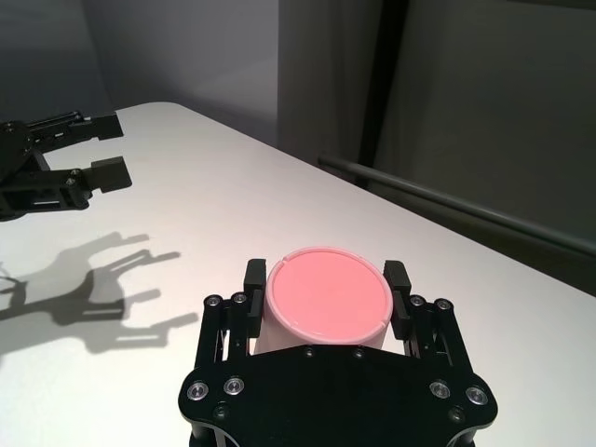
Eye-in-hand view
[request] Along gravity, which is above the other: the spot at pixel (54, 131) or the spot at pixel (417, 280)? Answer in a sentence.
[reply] The one that's higher is the spot at pixel (54, 131).
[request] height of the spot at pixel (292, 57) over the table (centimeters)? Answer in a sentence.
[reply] The spot at pixel (292, 57) is 10.8 cm above the table.
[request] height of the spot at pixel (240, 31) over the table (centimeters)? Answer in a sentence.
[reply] Relative to the table, the height of the spot at pixel (240, 31) is 13.9 cm.
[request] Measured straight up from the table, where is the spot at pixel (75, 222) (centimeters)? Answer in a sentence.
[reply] Measured up from the table, the spot at pixel (75, 222) is at 0.0 cm.
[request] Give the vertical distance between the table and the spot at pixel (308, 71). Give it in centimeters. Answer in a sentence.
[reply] Relative to the table, the height of the spot at pixel (308, 71) is 7.6 cm.
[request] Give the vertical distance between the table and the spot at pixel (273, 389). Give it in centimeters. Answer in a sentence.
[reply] The spot at pixel (273, 389) is 15.3 cm above the table.
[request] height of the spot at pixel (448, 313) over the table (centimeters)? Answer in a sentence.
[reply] Relative to the table, the height of the spot at pixel (448, 313) is 13.7 cm.
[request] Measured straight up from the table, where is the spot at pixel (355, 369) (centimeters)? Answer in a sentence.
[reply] Measured up from the table, the spot at pixel (355, 369) is at 15.3 cm.
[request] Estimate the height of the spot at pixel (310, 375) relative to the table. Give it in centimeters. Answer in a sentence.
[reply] Relative to the table, the height of the spot at pixel (310, 375) is 15.3 cm.
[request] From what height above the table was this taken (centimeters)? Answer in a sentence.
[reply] The lens's height over the table is 25.1 cm.
